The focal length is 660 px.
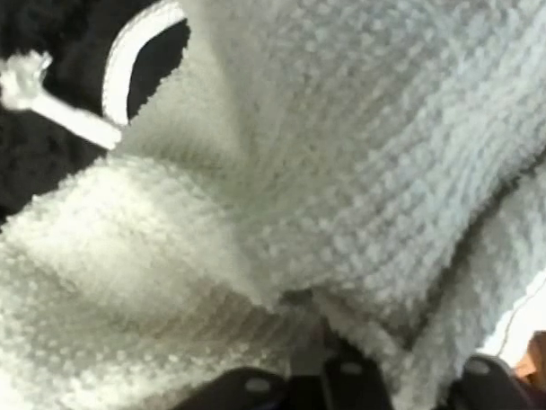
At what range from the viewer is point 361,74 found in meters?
0.132

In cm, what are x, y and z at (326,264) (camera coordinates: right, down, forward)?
(1.0, 1.2, 13.0)

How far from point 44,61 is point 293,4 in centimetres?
23.4

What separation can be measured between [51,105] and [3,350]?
0.736 ft

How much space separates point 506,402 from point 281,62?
7.9 cm

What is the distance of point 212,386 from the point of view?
117 millimetres

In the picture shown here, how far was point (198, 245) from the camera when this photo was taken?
14.1 cm

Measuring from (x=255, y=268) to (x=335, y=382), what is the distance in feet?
0.094

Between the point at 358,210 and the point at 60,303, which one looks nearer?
the point at 358,210

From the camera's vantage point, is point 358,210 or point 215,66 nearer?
point 358,210

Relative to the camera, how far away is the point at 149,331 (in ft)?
0.473

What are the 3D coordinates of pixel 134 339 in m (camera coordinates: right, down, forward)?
(-0.030, 0.030, 0.142)

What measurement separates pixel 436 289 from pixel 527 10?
57 millimetres

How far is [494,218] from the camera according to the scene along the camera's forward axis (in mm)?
137

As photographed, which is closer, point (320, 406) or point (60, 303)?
point (320, 406)

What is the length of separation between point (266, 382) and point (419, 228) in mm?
43

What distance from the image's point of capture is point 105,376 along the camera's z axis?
0.137 m

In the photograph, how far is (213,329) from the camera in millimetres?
142

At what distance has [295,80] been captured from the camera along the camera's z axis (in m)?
0.138

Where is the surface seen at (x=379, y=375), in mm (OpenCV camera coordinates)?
(20, 33, 125)

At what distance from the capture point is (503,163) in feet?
0.453
